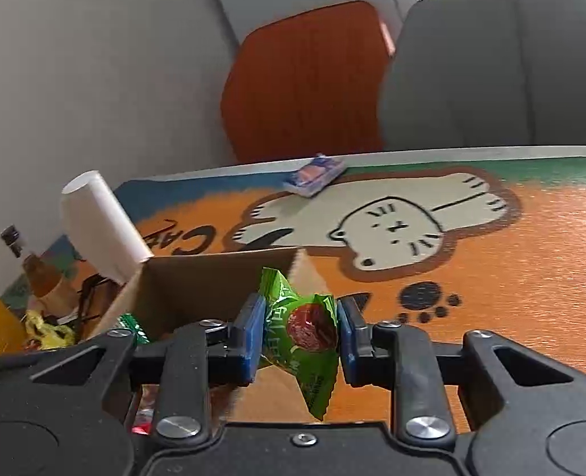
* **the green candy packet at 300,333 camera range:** 12.2 cm
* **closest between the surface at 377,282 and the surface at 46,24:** the surface at 377,282
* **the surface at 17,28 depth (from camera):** 65.4 cm
